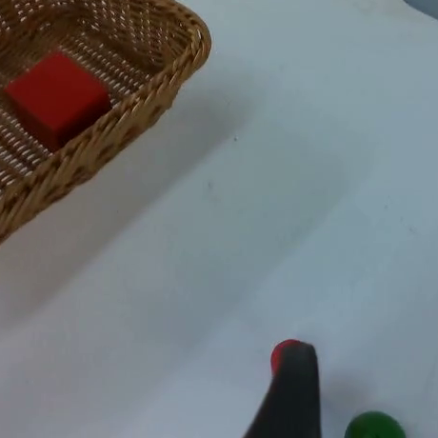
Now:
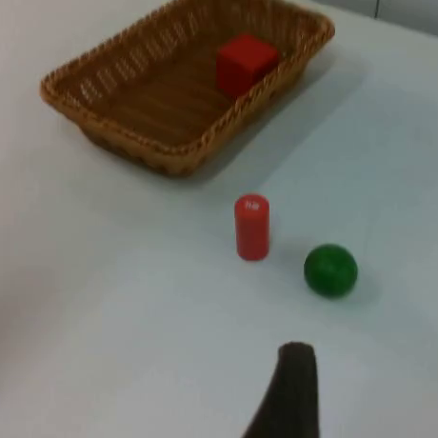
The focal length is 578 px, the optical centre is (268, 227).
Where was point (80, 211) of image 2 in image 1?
[106, 299]
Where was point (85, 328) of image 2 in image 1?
out of view
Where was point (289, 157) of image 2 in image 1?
[349, 251]
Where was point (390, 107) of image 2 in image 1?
out of view
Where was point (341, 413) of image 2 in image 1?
out of view
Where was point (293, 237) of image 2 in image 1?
[338, 371]
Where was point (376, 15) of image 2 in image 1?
out of view
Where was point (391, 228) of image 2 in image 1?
out of view
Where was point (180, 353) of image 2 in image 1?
out of view
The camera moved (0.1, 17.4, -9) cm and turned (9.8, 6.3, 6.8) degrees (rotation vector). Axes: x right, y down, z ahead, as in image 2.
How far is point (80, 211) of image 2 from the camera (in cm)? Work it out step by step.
Match in image 1: (106, 299)
Lens distortion: small
Corrected for the turn = (106, 299) rotated by (-9.8, -6.3, -6.8) degrees = (43, 432)
Disparity in y = 432 − 211 = 221 px
Pixels from centre = 432 − 227 = 205 px
Depth = (focal length × move down − pixels from centre × move ahead) ÷ disparity = (578 × 17.4 − 205 × (-9)) ÷ 221 = (10057.2 − (-1845)) ÷ 221 = 11902.2 ÷ 221 = 53.9 cm
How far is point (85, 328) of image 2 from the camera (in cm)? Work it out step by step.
Match in image 1: out of view, so can't triangulate
Depth ≈ 45.6 cm
